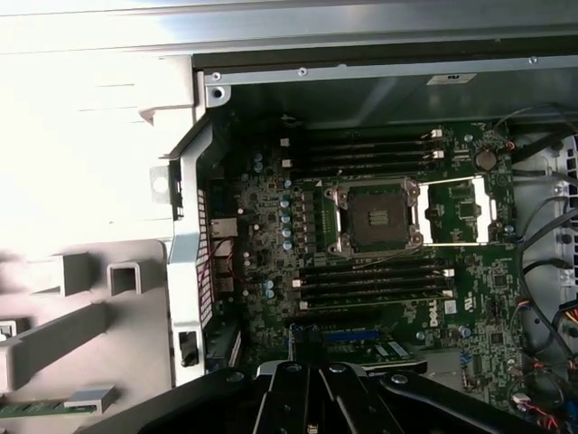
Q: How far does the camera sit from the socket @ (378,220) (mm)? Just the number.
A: 357
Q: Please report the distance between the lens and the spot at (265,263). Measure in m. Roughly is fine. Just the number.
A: 0.35
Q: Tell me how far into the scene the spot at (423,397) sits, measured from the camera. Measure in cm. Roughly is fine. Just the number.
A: 10
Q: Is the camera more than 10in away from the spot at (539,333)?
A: Yep.
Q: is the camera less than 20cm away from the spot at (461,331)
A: Nope.
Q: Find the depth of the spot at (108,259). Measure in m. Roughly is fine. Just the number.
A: 0.37
